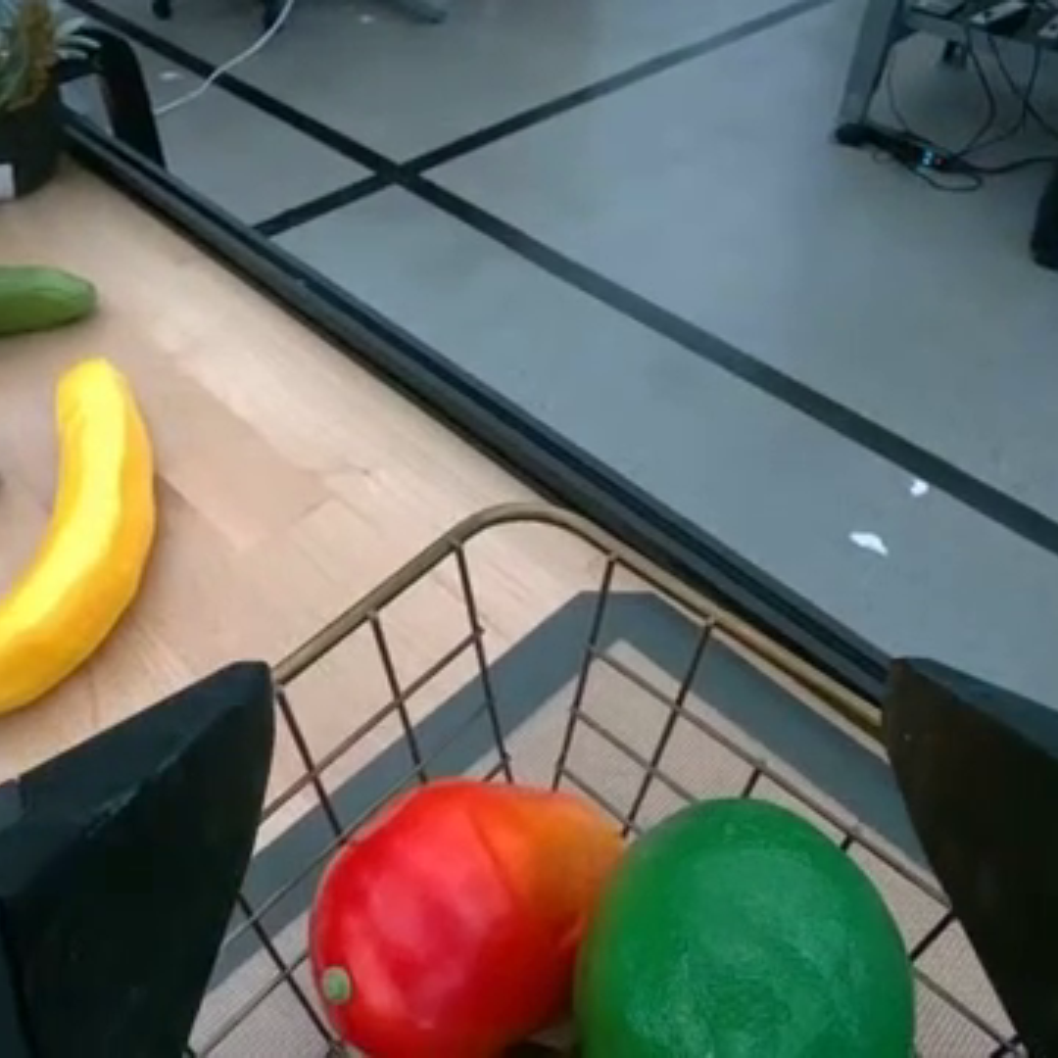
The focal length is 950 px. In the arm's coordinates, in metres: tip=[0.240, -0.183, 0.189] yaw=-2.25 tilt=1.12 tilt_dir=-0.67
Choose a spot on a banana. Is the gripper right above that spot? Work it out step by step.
Banana: pixel (42, 630)
Spot straight below the gripper: (541, 1020)
Gap right in the picture ~ -0.168 m
Gap up in the picture ~ 0.139 m
Picture right, in the arm's axes = (cos(yaw), sin(yaw)) = (cos(-2.25), sin(-2.25)) = (-0.628, -0.778)
Picture up, in the arm's axes = (-sin(yaw), cos(yaw)) = (0.778, -0.628)
Move = gap right * picture right + gap up * picture up = -0.168 * (-0.628, -0.778) + 0.139 * (0.778, -0.628) = (0.214, 0.043) m
New position = tip + move = (0.240, -0.183) + (0.214, 0.043) = (0.454, -0.140) m
Length of the move = sqrt(0.214**2 + 0.043**2) = 0.218 m
Lined up (within 0.02 m)? 0.218 >= 0.02, so no
